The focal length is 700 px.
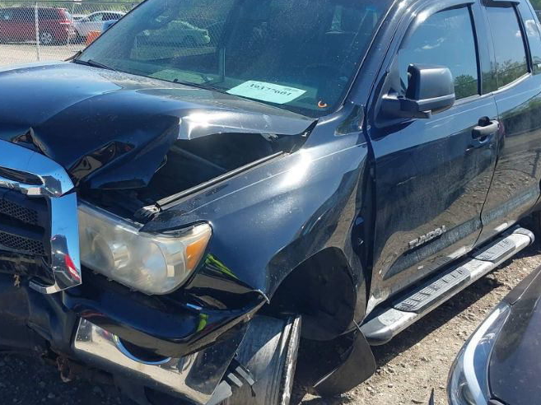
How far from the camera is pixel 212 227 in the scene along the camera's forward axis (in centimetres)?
237

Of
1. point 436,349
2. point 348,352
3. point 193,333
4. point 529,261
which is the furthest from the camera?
point 529,261

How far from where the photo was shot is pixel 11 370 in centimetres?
342

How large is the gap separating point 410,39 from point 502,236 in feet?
6.14

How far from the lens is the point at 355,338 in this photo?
3182 millimetres

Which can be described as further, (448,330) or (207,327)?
(448,330)

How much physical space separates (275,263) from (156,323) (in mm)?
490

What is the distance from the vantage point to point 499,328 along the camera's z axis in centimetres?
253

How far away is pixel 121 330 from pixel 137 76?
1.53m

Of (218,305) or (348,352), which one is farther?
(348,352)

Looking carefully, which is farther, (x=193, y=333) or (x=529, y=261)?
(x=529, y=261)

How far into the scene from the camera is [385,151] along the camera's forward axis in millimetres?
3204

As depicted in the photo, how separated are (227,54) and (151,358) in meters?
1.80

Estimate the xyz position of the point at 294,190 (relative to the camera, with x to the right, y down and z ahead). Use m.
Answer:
(0.09, -0.05, 2.68)

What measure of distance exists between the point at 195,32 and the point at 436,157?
4.67ft

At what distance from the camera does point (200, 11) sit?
3.87 m

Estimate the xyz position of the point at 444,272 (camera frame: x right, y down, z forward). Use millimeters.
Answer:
(991, 403, 4077)

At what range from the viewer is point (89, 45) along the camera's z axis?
414 centimetres

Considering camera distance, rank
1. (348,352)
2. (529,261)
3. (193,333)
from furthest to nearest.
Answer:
(529,261) > (348,352) > (193,333)

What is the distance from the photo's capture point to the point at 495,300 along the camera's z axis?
4886 millimetres

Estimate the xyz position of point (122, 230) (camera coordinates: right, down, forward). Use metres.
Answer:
(-0.49, 0.09, 2.29)

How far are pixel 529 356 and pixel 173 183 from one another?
4.42 ft

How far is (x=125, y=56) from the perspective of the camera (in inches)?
151
